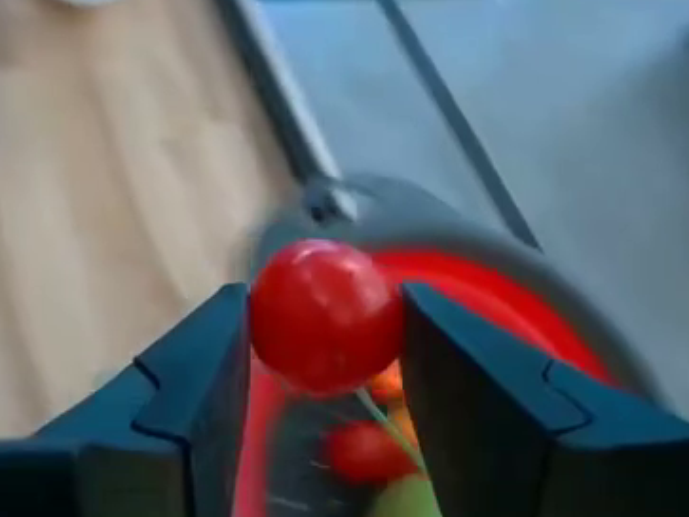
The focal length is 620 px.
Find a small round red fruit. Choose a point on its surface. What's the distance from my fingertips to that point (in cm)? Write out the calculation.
Where the fingertips would meet: pixel (334, 318), depth: about 10.9 cm
Small round red fruit: pixel (325, 303), depth: about 9.2 cm
Ahead = object depth - fingertip depth = 9.2 - 10.9 = -1.7 cm
Right of the fingertips: about -0.3 cm
Down from the fingertips: about -0.5 cm
Straight-line distance = sqrt(ahead^2 + right^2 + down^2) = sqrt((-1.7)^2 + (-0.3)^2 + (-0.5)^2) = 1.8 cm
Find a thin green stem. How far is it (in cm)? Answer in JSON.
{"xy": [380, 413], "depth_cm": 27.3}
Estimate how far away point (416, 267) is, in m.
0.266
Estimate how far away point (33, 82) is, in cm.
47.3
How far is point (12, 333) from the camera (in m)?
0.385
